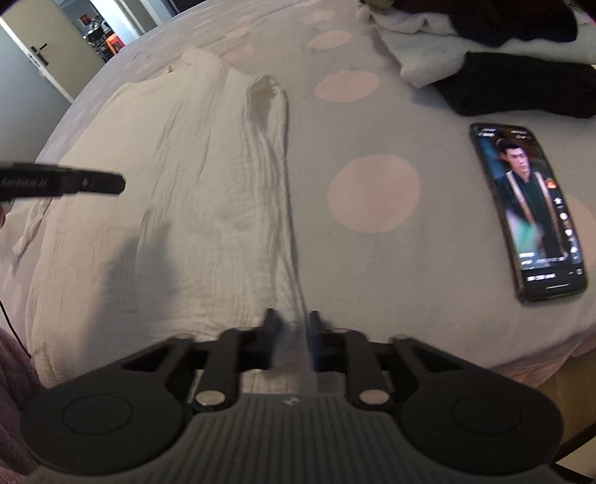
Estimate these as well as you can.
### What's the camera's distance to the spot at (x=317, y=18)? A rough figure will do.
407 mm

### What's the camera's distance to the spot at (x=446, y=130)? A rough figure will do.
209 mm

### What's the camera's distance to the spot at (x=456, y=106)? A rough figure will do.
197 mm

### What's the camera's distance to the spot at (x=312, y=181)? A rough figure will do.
235 mm

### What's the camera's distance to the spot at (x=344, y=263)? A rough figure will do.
197 mm

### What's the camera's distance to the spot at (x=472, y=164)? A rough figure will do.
189 mm

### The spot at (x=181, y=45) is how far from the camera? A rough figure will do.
585 mm

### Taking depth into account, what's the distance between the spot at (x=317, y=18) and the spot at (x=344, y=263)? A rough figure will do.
506 mm

